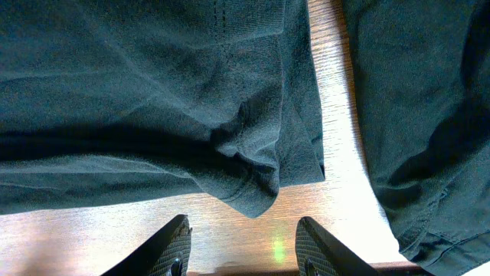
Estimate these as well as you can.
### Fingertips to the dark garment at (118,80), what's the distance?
The gap is 10.4 centimeters.

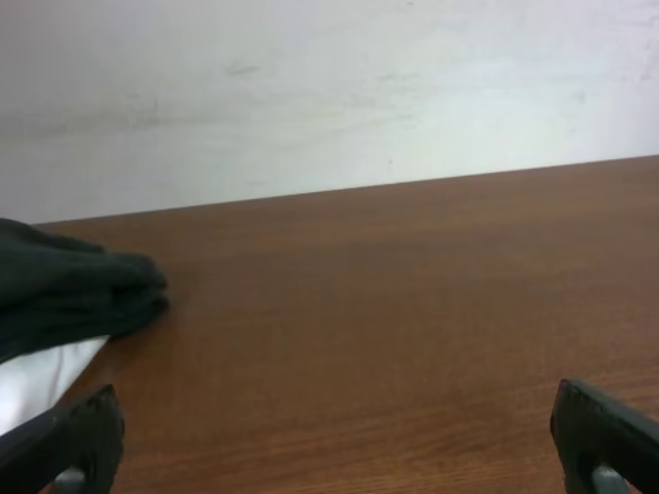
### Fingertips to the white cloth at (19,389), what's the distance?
The gap is 28.5 centimeters.

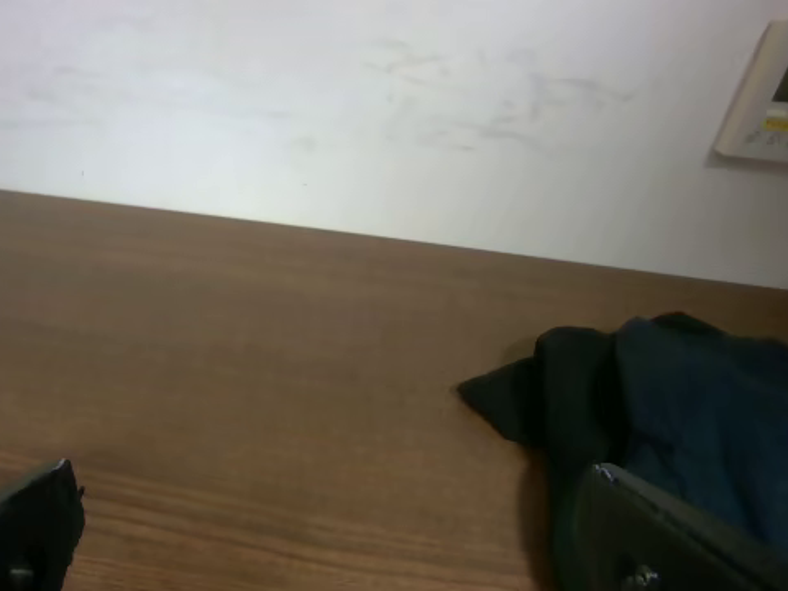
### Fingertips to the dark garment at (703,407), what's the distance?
The gap is 30.2 centimeters.

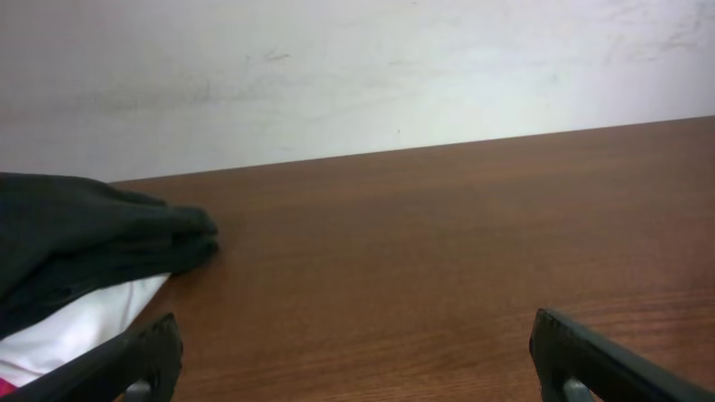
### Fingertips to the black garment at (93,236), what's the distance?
The gap is 27.6 centimeters.

